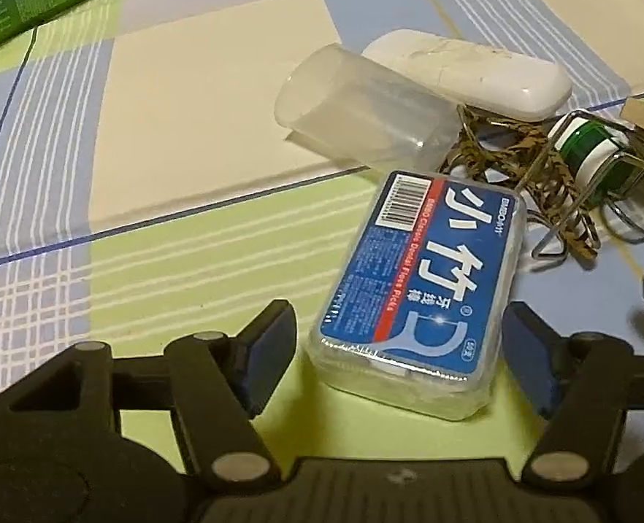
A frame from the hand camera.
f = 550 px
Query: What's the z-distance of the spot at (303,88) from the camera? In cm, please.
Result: 23.6
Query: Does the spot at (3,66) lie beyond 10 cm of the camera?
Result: Yes.
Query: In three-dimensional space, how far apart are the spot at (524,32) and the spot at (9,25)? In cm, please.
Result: 36.7
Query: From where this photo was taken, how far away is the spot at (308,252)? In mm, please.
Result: 219
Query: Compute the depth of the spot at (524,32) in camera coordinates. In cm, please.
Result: 29.7
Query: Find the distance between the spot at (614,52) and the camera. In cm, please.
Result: 28.1
